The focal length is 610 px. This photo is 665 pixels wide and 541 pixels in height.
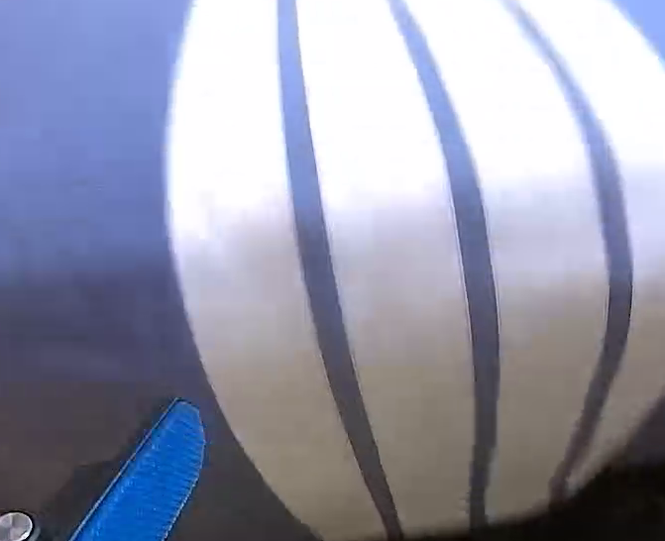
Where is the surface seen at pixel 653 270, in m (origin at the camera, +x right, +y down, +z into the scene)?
(0.116, 0.001, 0.201)

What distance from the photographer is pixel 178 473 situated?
0.341 ft

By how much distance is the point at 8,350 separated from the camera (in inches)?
7.99

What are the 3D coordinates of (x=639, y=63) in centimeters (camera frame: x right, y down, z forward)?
(12.6, -8.6, 22.1)

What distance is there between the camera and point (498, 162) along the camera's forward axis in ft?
0.654

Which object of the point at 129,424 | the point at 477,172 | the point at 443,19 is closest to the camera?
the point at 477,172

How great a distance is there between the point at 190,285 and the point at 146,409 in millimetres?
55

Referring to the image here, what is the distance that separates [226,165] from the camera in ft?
0.677

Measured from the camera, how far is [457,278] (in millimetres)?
201

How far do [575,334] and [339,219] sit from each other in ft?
0.315

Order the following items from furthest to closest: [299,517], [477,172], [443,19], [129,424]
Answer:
[299,517] → [443,19] → [129,424] → [477,172]

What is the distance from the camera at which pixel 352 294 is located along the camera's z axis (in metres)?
0.202

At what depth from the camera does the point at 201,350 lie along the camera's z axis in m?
0.206

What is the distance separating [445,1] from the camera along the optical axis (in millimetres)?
265

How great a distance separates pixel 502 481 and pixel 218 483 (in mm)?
151

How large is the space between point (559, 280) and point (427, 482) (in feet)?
0.445

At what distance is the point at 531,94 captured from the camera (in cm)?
21.3

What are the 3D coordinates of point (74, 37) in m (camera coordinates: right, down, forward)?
(-0.138, -0.115, 0.281)

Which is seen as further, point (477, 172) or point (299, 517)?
point (299, 517)

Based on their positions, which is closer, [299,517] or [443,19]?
[443,19]

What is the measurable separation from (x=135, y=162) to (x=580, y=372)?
18.8 centimetres

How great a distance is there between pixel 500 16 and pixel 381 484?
224 mm

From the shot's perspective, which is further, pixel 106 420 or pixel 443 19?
pixel 443 19
